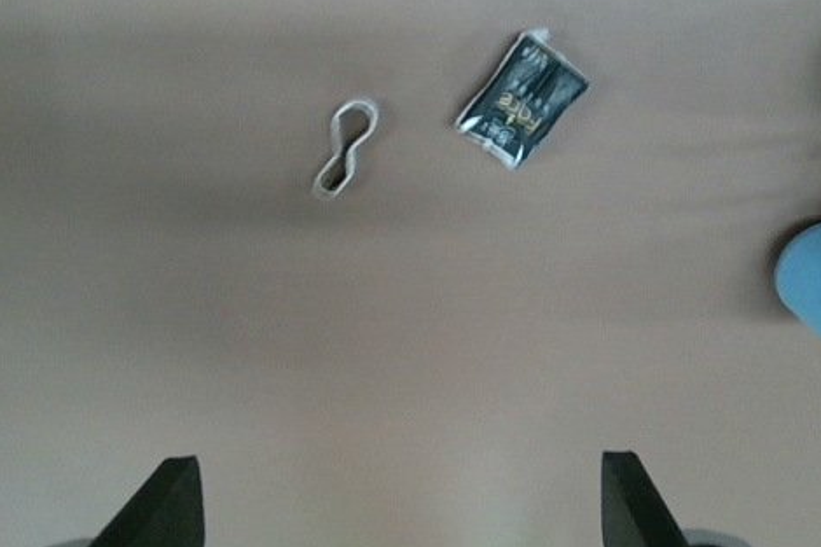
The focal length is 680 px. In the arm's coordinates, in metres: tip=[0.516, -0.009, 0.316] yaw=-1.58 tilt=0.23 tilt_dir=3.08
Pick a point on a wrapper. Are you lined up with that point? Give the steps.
Wrapper: at (523, 96)
Where the gripper would land: (433, 145)
Offset right in the picture: about 0.059 m
Offset up in the picture: about 0.038 m
Picture right, in the arm's axes = (cos(yaw), sin(yaw)) = (cos(-1.58), sin(-1.58)) = (-0.009, -1.000)
Picture up, in the arm's axes = (-sin(yaw), cos(yaw)) = (1.000, -0.009)
Move = offset right * picture right + offset up * picture up = 0.059 * (-0.009, -1.000) + 0.038 * (1.000, -0.009) = (0.037, -0.059) m
New position = tip + move = (0.516, -0.009) + (0.037, -0.059) = (0.553, -0.068) m
Distance to move = sqrt(0.037^2 + (-0.059)^2) = 0.070 m
Lined up (within 0.02 m)? 0.070 >= 0.02, so no
